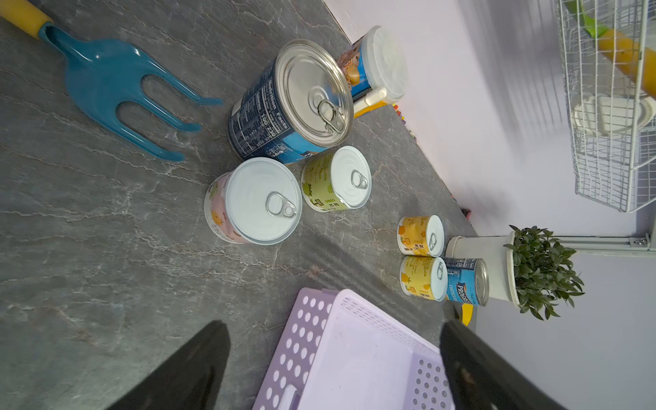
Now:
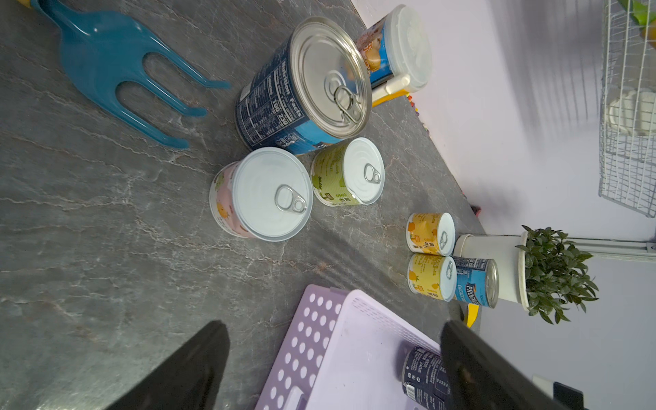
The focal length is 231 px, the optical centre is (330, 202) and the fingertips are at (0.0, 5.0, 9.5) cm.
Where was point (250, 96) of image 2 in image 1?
[241, 111]
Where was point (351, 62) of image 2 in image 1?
[333, 78]
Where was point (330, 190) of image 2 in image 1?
[320, 196]
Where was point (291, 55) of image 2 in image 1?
[276, 74]
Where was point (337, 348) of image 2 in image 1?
[328, 346]
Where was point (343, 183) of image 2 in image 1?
[332, 190]
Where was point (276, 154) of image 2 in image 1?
[266, 163]
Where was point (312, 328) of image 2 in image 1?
[306, 328]
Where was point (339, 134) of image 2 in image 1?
[323, 143]
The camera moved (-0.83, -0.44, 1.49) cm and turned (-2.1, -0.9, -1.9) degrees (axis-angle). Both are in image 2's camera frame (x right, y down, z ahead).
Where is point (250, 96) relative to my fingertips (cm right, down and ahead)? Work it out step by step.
Match in image 1: (241, 111)
Lens distortion: small
Without the rotation = (241, 111) rotated by (2.1, 0.9, 1.9) degrees = (247, 99)
Disparity in x = 247 − 250 = -3 px, too small to triangulate
Estimated depth ≈ 20.0 cm
Right of the camera ≈ -7.0 cm
Down from the camera ≈ -8.6 cm
From the fingertips = (right, down, depth) − fingertips = (-7.0, -8.6, 20.0) − (0.0, 5.0, 9.5) = (-7.0, -13.6, 10.5) cm
Is that point where the fingertips would close? no
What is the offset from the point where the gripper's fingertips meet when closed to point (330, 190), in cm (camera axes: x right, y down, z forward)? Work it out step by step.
Match in image 1: (320, 196)
Lens distortion: small
Without the rotation = (320, 196) rotated by (2.1, 0.9, 1.9) degrees = (324, 187)
Disparity in x = 324 − 330 = -6 px, too small to triangulate
Estimated depth ≈ 28.0 cm
Right of the camera ≈ 0.0 cm
Down from the camera ≈ -1.3 cm
From the fingertips = (right, down, depth) − fingertips = (0.0, -1.3, 28.0) − (0.0, 5.0, 9.5) = (0.0, -6.3, 18.5) cm
Is that point where the fingertips would close? no
